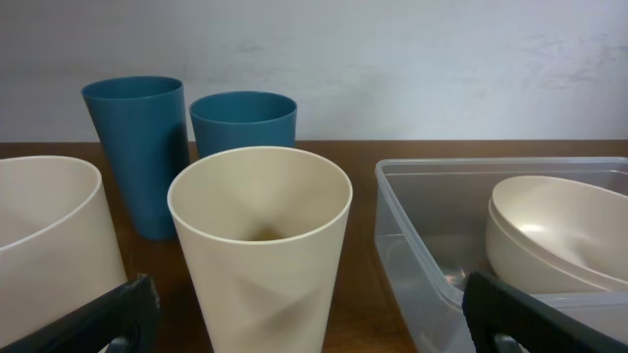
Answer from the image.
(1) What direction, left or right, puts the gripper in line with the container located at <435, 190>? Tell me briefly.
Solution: Right!
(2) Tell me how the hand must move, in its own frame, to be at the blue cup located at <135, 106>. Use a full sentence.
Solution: The move is 15.8 cm left, 0.6 cm up and 20.7 cm forward.
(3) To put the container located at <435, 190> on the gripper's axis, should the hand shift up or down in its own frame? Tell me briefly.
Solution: You'd move down.
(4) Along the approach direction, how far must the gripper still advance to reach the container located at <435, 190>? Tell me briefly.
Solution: That'd be 24.5 cm.
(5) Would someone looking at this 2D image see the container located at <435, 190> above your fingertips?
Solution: Yes.
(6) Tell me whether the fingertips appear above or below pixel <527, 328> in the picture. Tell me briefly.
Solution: In the picture, the fingertips are above pixel <527, 328>.
